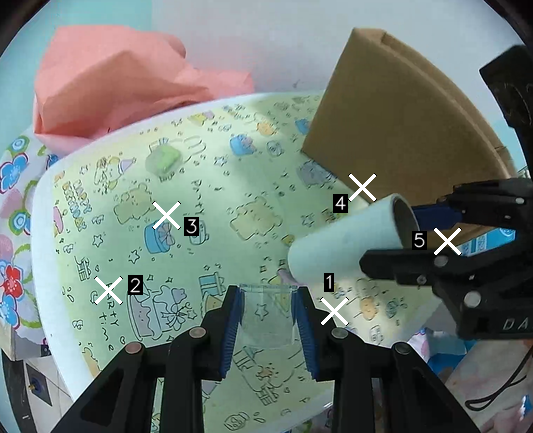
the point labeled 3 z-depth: 192 millimetres
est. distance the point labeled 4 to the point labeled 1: 148 millimetres
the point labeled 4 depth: 244 millimetres
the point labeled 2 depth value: 141 millimetres
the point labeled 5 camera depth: 191 millimetres
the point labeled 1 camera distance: 194 millimetres
